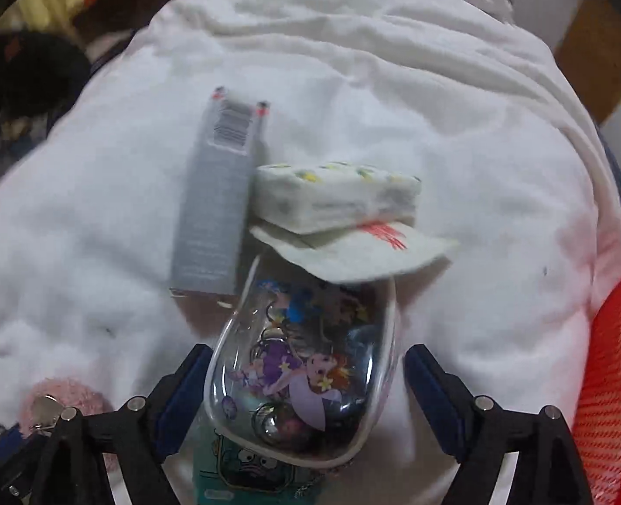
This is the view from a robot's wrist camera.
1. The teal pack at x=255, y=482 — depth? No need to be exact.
Roughly 8cm from the viewpoint.
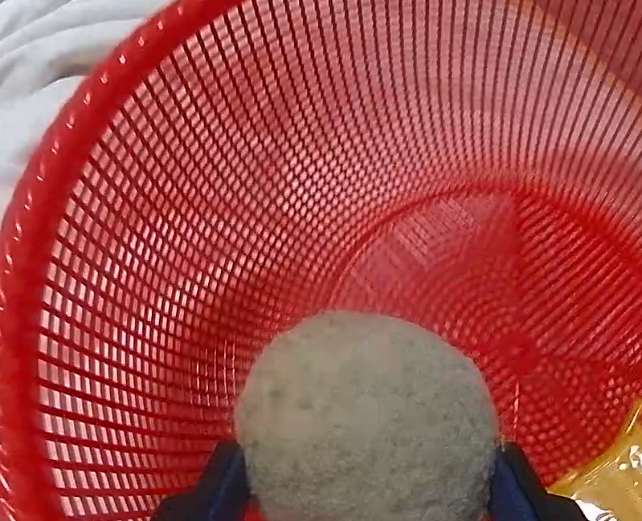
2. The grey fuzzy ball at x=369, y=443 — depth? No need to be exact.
Roughly 9cm from the viewpoint.
